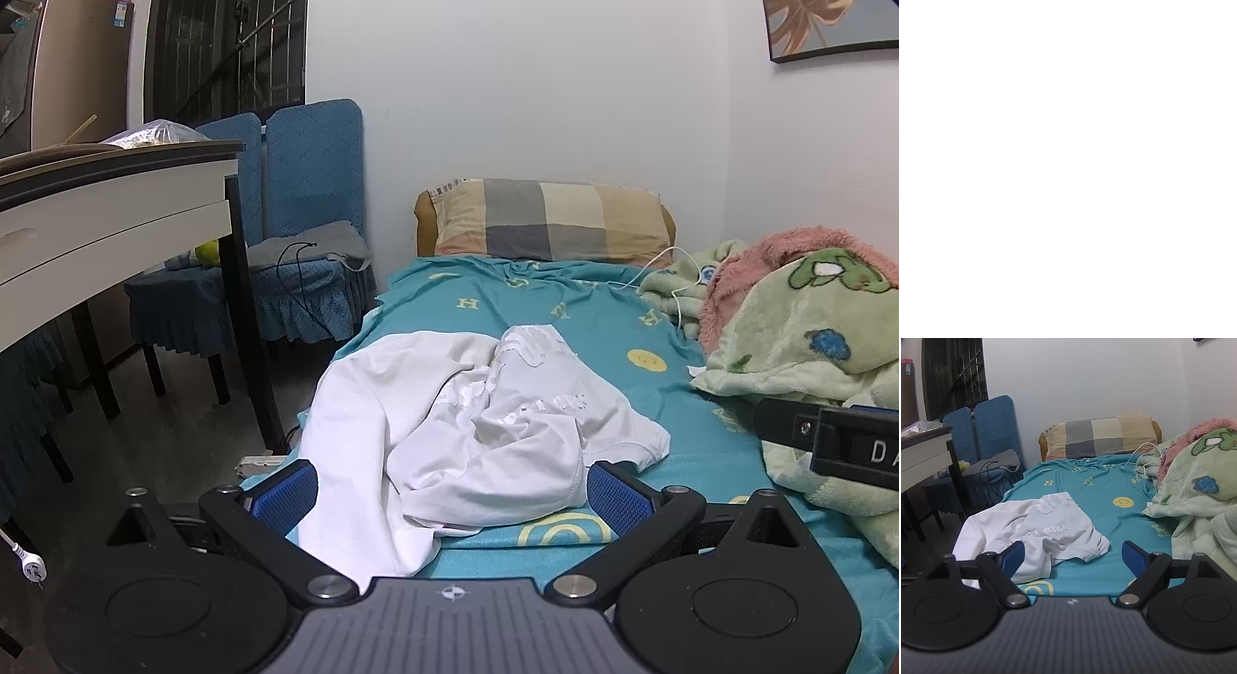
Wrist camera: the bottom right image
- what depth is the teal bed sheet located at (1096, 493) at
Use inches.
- 26.5 inches
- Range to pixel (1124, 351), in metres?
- 0.982 metres
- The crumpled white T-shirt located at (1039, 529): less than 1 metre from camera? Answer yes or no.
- Yes
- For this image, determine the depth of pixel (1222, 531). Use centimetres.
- 23.1 centimetres
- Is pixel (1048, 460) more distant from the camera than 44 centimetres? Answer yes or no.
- Yes
